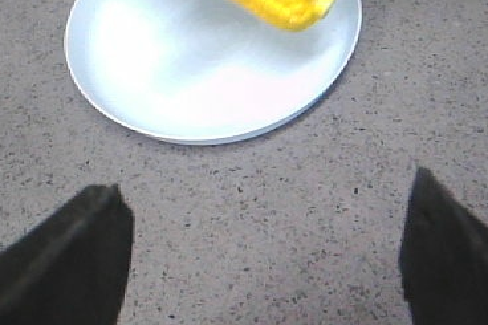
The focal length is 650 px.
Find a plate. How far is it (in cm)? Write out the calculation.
Location: (181, 66)
Endpoints: (65, 35), (349, 58)
Size in pixels = √((349 - 65)² + (58 - 35)²) = 285 px
Real size ≈ 17.5 cm
Distance from the camera = focal length × real size / size in pixels = 650 × 17.5 / 285 = 39.9 cm
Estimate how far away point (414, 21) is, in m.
0.408
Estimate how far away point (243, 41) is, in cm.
40.7
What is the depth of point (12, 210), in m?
0.356
